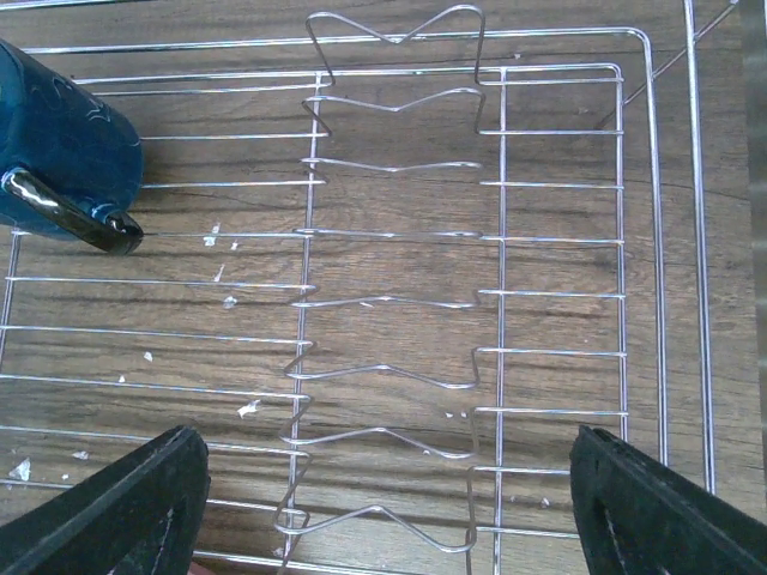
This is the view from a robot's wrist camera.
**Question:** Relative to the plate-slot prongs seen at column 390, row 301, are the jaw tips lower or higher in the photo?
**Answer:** lower

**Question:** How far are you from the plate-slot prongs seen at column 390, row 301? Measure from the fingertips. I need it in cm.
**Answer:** 19.0

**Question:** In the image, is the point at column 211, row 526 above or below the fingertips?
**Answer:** below

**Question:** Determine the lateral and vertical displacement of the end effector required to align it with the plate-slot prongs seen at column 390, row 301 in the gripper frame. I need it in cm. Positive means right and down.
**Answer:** (0.1, 5.6)

